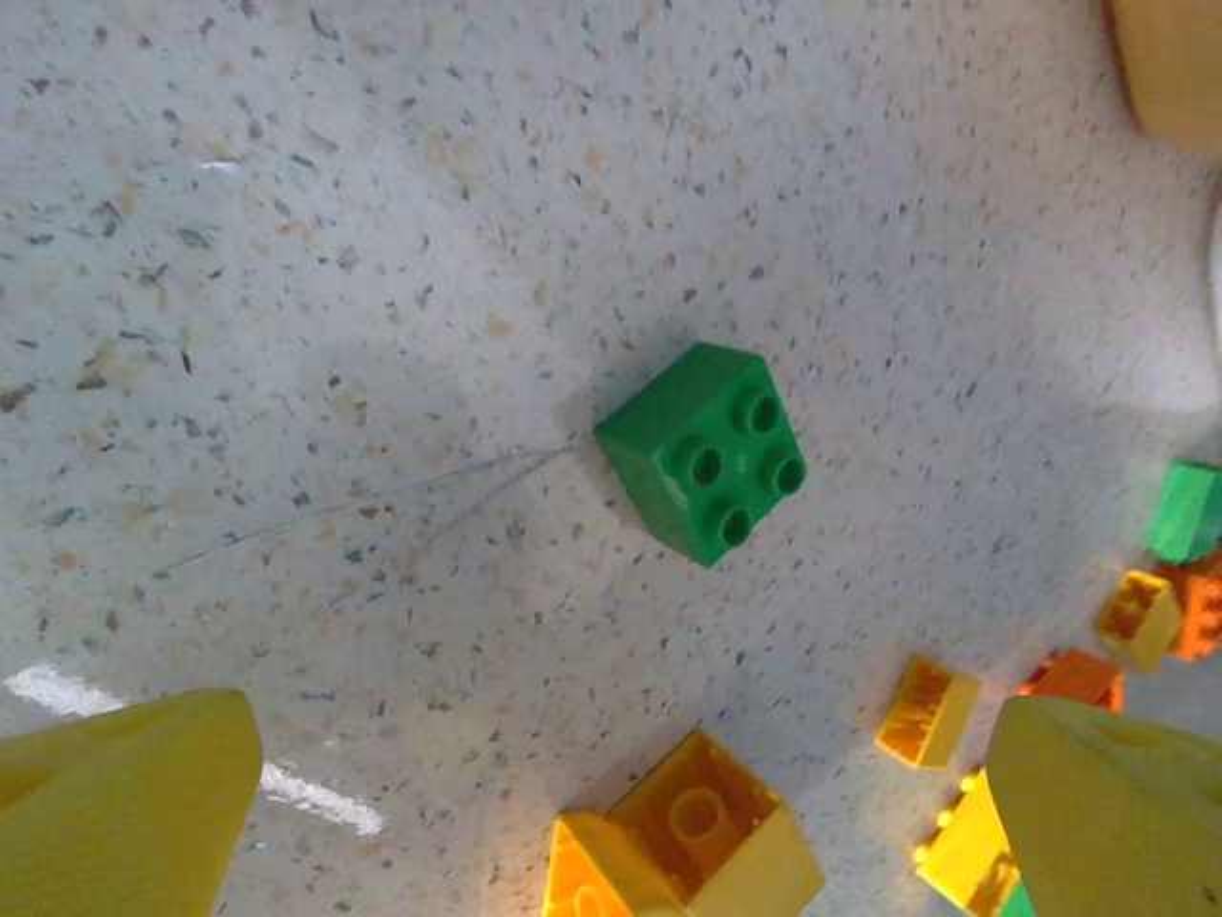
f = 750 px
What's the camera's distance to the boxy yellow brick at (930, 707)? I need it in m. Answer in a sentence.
The boxy yellow brick at (930, 707) has a depth from the camera of 0.232m.
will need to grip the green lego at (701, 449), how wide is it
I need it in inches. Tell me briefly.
The green lego at (701, 449) is approximately 1.5in in width.
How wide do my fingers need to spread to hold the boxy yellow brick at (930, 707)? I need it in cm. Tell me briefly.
Width-wise, the boxy yellow brick at (930, 707) comes in at 2.2cm.
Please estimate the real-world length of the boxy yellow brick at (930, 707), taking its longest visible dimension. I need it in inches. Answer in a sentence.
The length of the boxy yellow brick at (930, 707) is about 1.2in.
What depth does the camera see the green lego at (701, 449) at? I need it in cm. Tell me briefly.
The green lego at (701, 449) sits 13.5cm from the camera.
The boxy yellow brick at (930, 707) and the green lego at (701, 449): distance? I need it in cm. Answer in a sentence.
A string stretched from the boxy yellow brick at (930, 707) to the green lego at (701, 449) would measure 15.1cm.
